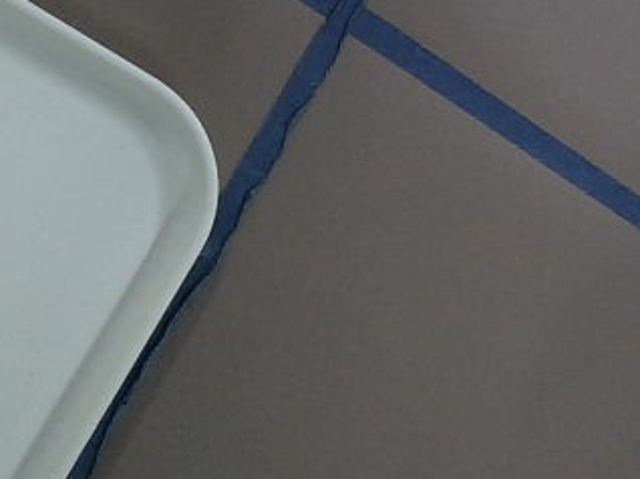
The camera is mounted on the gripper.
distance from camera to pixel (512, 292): 31 cm
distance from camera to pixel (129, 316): 27 cm
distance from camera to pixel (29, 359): 26 cm
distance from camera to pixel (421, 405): 30 cm
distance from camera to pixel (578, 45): 31 cm
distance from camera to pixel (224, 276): 28 cm
